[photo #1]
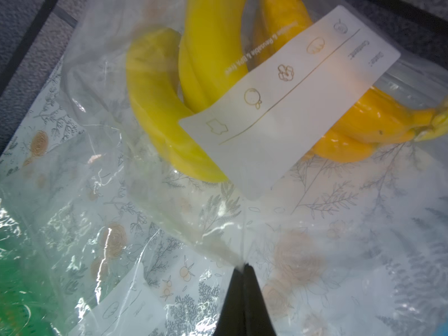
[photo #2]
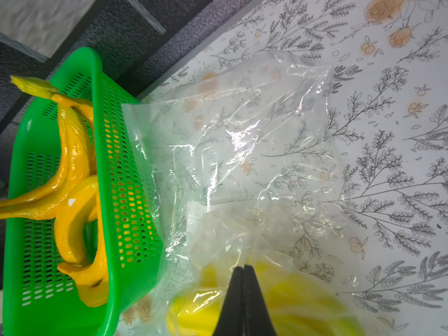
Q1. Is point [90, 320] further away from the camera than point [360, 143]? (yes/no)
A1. yes

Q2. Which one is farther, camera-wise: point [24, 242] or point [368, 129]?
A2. point [24, 242]

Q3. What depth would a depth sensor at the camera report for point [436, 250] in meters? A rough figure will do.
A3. ~0.14m

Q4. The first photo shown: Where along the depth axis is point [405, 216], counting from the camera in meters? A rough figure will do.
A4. ~0.14m

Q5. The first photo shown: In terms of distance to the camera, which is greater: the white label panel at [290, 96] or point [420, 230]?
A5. point [420, 230]

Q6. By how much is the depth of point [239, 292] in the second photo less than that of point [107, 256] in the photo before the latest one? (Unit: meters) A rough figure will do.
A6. 0.18m

